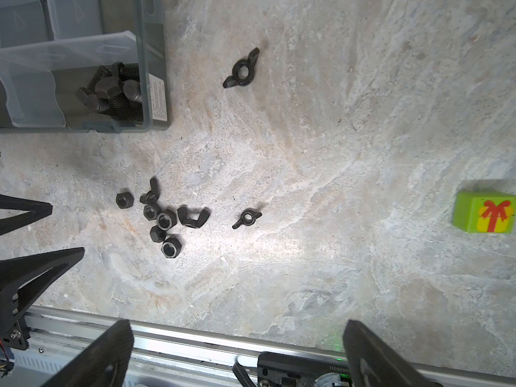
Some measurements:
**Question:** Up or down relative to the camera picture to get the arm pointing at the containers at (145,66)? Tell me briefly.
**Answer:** Needs to go up.

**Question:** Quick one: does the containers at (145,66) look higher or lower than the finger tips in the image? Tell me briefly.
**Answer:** The containers at (145,66) is higher in the image.

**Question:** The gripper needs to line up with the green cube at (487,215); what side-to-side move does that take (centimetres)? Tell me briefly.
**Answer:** Approximately 19.9cm right.

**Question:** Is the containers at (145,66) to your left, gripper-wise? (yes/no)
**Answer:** yes

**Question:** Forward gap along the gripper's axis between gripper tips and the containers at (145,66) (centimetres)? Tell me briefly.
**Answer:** Roughly 15.3cm.

